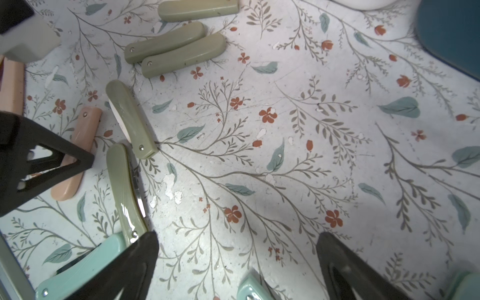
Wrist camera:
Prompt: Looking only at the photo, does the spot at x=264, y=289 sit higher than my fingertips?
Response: no

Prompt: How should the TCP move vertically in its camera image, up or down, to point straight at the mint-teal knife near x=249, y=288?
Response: down

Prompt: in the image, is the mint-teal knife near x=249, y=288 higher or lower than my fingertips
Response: lower

